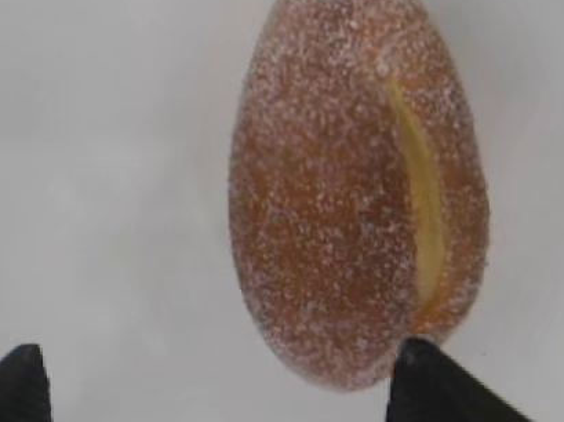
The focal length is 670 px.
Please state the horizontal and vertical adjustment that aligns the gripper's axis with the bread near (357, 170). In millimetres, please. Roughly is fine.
31 to the right, 23 up
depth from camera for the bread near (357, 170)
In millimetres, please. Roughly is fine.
146
